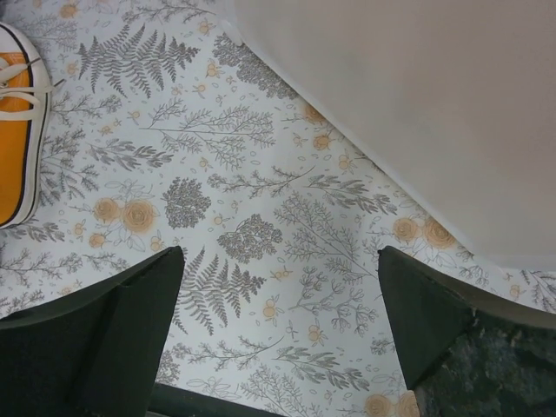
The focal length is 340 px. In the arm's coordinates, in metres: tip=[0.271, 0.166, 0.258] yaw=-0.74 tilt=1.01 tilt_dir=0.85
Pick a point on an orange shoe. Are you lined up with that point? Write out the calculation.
Orange shoe: pixel (26, 87)
Going straight down, the gripper lands at: (290, 257)
Offset right in the image ≈ -0.303 m
Offset up in the image ≈ 0.196 m
Image right, in the arm's axes = (cos(yaw), sin(yaw)) = (cos(-0.74), sin(-0.74)) = (0.738, -0.674)
Image up, in the arm's axes = (-sin(yaw), cos(yaw)) = (0.674, 0.738)
Move = offset right * image right + offset up * image up = -0.303 * (0.738, -0.674) + 0.196 * (0.674, 0.738) = (-0.092, 0.349) m
New position = tip + move = (0.271, 0.166) + (-0.092, 0.349) = (0.179, 0.515) m
Distance to move = sqrt((-0.092)^2 + 0.349^2) = 0.361 m
Lined up (within 0.02 m)? 0.361 >= 0.02, so no
